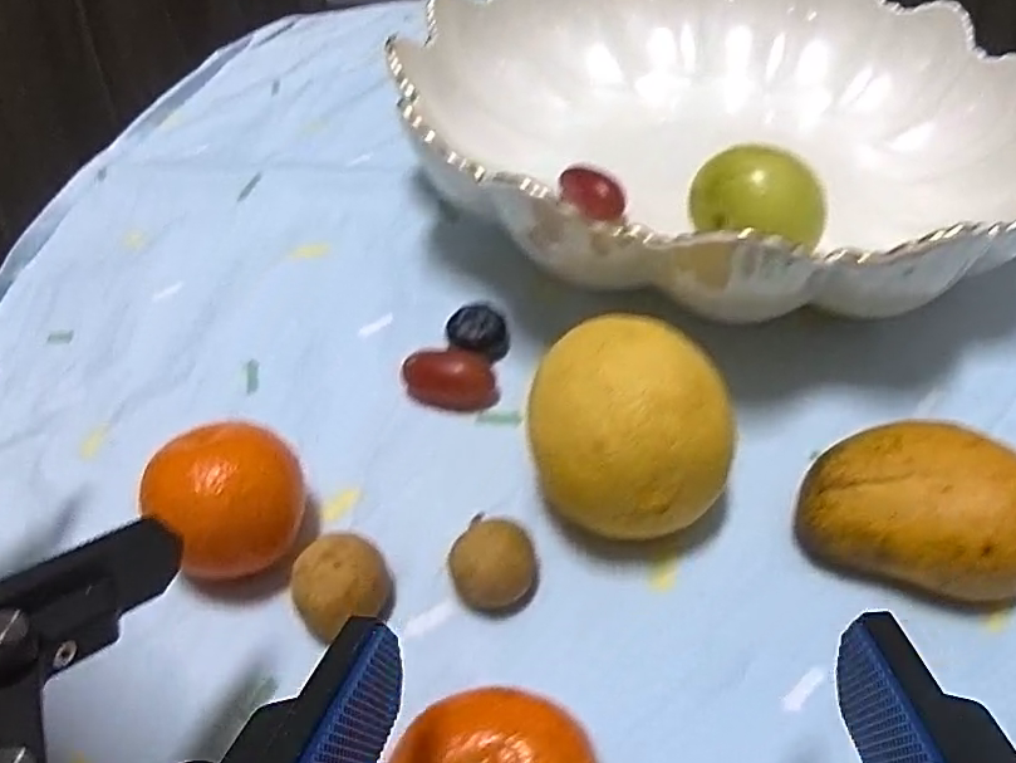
If the mango is nudged a bit to the right in the camera view, does the horizontal gap between it and the green round fruit at pixel x=755, y=196 shrink? Return JSON. Answer: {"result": "no"}
If the mango is handed over to where the green round fruit at pixel x=755, y=196 sits, which way does it travel in the image, right or left? Return JSON. Answer: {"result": "left"}
If the robot turns its camera a little to the right, does the white scalloped bowl at pixel x=922, y=108 move toward the middle of the view? Return JSON. Answer: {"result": "yes"}
If the photo were rotated 180 degrees, which side would the white scalloped bowl at pixel x=922, y=108 end up on, right or left? Return JSON. Answer: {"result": "left"}
